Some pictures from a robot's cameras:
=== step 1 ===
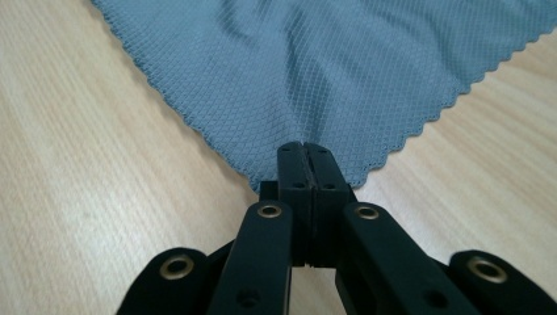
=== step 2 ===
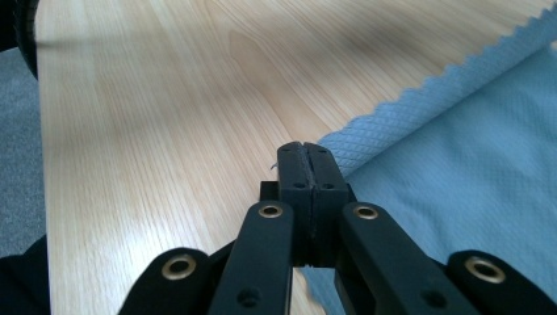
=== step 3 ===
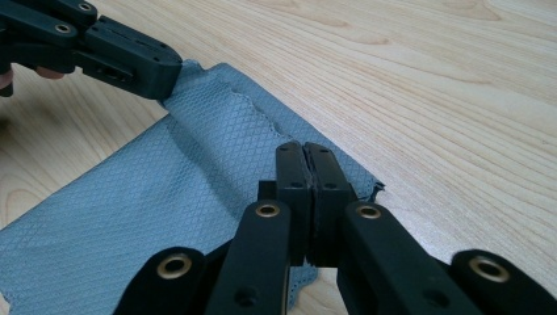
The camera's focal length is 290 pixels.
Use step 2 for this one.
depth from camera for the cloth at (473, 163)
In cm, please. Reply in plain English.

Around 15.4cm.

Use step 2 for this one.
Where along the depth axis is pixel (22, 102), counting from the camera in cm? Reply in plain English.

82.9cm from the camera.

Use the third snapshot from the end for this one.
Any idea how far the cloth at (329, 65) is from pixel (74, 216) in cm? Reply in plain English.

Roughly 12.9cm in a straight line.

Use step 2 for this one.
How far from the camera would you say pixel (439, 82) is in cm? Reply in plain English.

17.7cm from the camera.

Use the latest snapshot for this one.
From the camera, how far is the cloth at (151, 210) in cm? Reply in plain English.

It's 13.3cm away.

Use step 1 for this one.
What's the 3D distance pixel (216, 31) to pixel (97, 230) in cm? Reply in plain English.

Somewhere around 10.9cm.

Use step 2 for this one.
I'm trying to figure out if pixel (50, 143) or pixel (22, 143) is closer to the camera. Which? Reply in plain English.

Pixel (50, 143), it seems.

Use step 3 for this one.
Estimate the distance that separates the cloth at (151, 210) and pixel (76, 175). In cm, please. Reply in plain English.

That's roughly 6.1cm.

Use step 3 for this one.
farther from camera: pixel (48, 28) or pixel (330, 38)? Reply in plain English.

It's pixel (330, 38).

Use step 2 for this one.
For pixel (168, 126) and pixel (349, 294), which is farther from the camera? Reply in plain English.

Pixel (168, 126).

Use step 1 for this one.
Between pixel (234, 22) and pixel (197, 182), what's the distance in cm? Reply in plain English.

Roughly 9.3cm.

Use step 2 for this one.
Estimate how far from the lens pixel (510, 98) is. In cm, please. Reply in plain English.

Close to 18.2cm.

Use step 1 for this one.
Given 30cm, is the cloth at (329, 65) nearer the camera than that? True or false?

True

